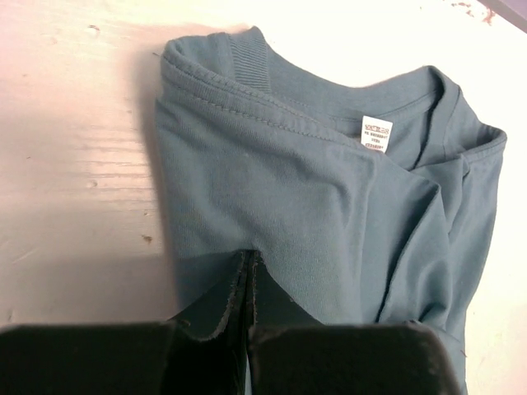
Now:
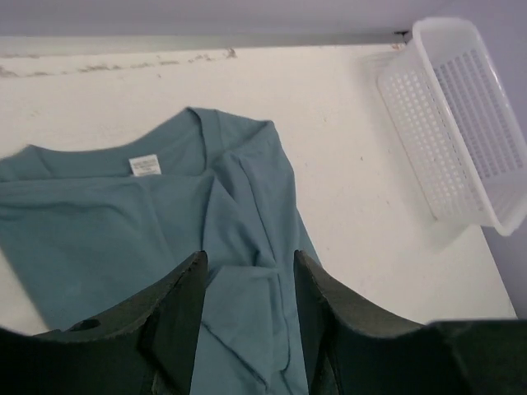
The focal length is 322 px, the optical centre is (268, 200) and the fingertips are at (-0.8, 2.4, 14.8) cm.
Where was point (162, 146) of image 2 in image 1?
[389, 110]
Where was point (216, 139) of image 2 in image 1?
[442, 128]
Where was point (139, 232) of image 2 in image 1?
[345, 235]
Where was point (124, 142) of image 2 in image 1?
[355, 83]
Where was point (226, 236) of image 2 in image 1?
[416, 274]
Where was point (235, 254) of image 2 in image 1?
[413, 301]
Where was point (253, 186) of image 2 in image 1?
[460, 213]
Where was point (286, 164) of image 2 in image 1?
[494, 198]
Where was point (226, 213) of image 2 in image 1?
[434, 244]
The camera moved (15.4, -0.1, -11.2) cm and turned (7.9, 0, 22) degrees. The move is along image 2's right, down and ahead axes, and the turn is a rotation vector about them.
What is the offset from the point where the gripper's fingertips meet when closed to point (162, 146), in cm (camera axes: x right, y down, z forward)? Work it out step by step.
Same point in image 1: (389, 110)
Lens distortion: small
Corrected for the turn = (389, 110) rotated by (-7.9, 0, -22) degrees = (352, 118)
Shift in x = 352 - 162 = 190 px
Pixels from centre = 352 - 268 = 84 px
Depth = (focal length * move right - pixels from centre * move ahead) / shift = (322 * 15.4 - 84 * (-11.2)) / 190 = (4958.8 - (-940.8)) / 190 = 5899.6 / 190 = 31.1 cm
Right of the camera = (x - centre x) * depth / focal length = (162 - 268) * 31.1 / 322 = -10.2 cm
Down from the camera = (y - centre y) * depth / focal length = (146 - 200) * 31.1 / 322 = -5.2 cm
From the fingertips = (right, down, depth) - fingertips = (-10.2, -5.2, 31.1) - (-0.8, 2.4, 14.8) = (-9.4, -7.6, 16.3) cm
Would closing now pinch that exact spot? no
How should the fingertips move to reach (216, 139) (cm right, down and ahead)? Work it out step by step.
Same point in image 1: (442, 128)
Lens distortion: small
Corrected for the turn = (442, 128) rotated by (-7.9, 0, -22) degrees = (406, 115)
Shift in x = 406 - 216 = 190 px
Pixels from centre = 406 - 268 = 138 px
Depth = (focal length * move right - pixels from centre * move ahead) / shift = (322 * 15.4 - 138 * (-11.2)) / 190 = (4958.8 - (-1545.6)) / 190 = 6504.4 / 190 = 34.2 cm
Right of the camera = (x - centre x) * depth / focal length = (216 - 268) * 34.2 / 322 = -5.5 cm
Down from the camera = (y - centre y) * depth / focal length = (139 - 200) * 34.2 / 322 = -6.5 cm
From the fingertips = (right, down, depth) - fingertips = (-5.5, -6.5, 34.2) - (-0.8, 2.4, 14.8) = (-4.7, -8.9, 19.4) cm
Would closing now pinch that exact spot? no
